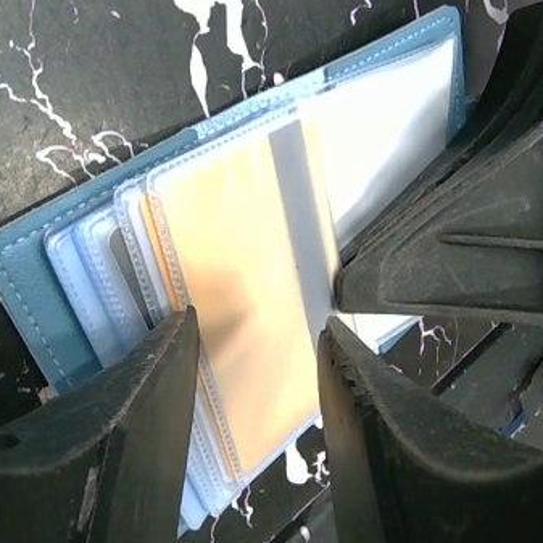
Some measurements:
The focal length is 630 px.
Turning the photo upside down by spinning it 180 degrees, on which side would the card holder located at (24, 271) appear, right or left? right
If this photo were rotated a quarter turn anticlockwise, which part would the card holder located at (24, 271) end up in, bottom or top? bottom
